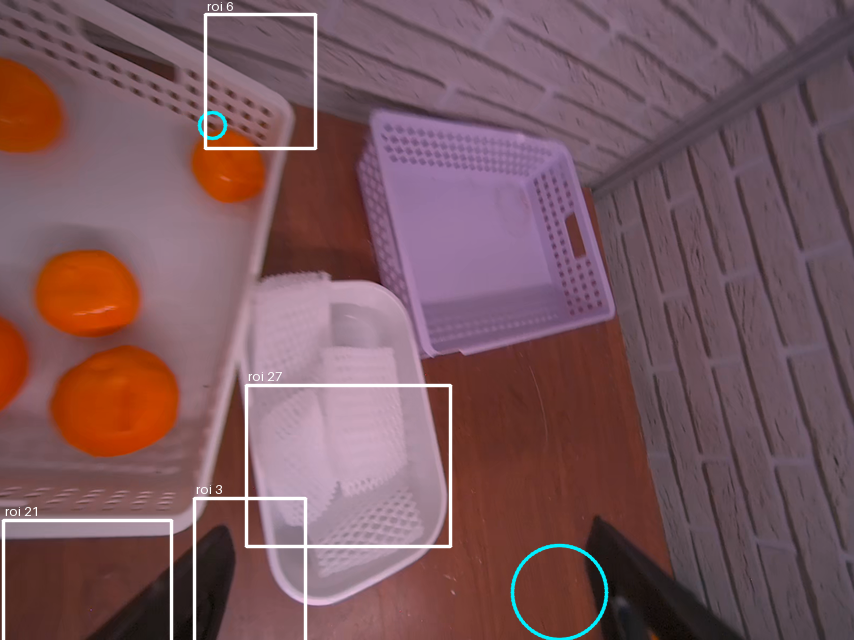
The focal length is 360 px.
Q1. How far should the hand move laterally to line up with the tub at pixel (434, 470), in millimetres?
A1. 21 mm right

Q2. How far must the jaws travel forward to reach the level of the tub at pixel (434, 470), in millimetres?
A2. 191 mm

